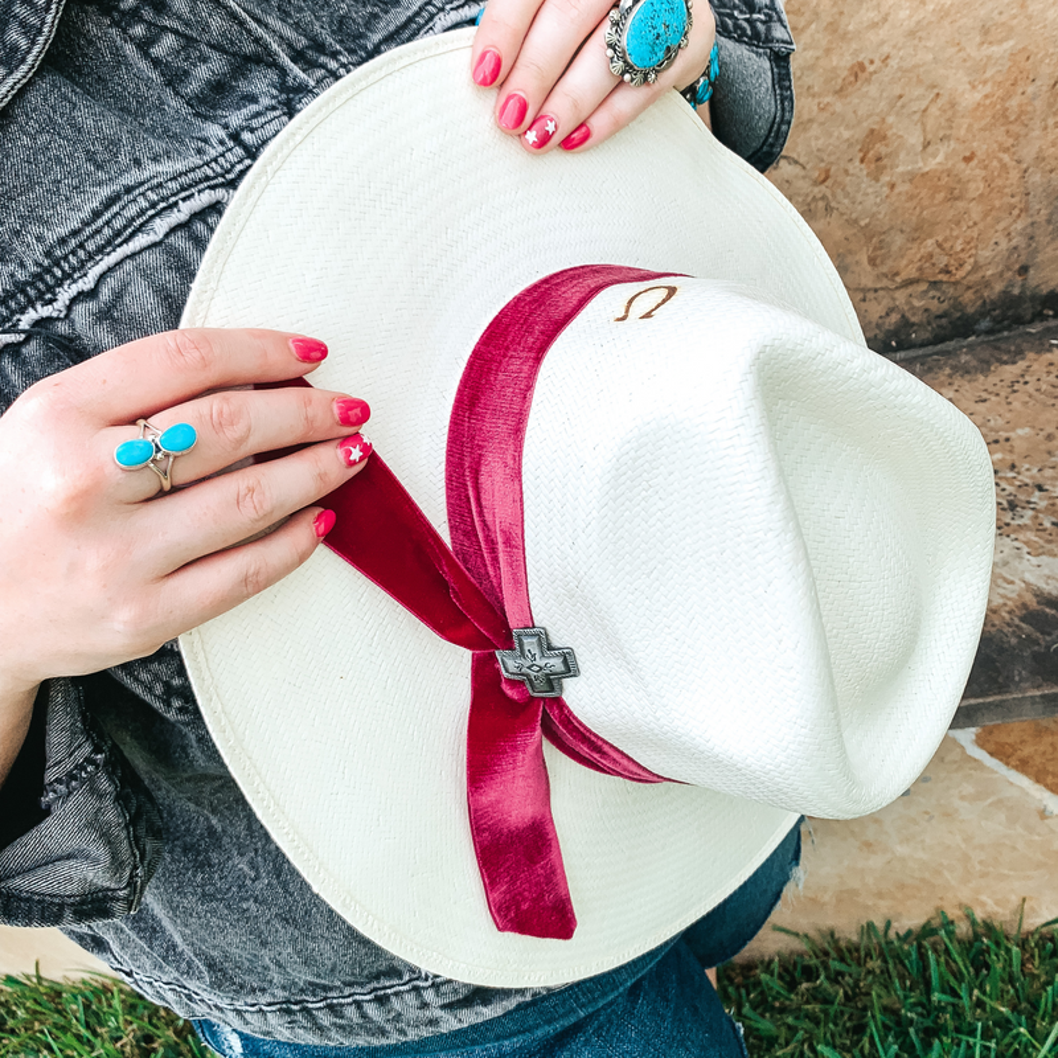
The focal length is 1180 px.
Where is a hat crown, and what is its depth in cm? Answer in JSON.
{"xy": [741, 544], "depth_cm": 38.2}
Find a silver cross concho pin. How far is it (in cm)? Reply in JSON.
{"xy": [538, 663], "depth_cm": 43.6}
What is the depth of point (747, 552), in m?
0.381
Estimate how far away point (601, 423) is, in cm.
39.0
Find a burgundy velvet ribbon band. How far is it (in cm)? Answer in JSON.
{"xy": [493, 598], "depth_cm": 44.5}
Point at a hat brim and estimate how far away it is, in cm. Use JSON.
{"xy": [400, 341], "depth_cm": 43.2}
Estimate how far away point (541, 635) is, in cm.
43.1
